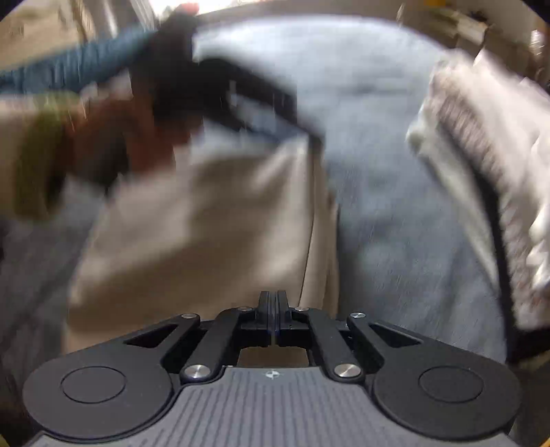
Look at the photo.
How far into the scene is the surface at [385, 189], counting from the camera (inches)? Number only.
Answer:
11.3
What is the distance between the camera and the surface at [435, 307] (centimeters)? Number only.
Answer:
20.3
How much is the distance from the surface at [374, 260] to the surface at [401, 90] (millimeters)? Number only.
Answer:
414
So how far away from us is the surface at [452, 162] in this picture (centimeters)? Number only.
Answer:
23.9
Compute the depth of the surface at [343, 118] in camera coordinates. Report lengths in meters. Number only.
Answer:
0.376
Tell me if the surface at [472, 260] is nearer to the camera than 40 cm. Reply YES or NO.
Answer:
YES.
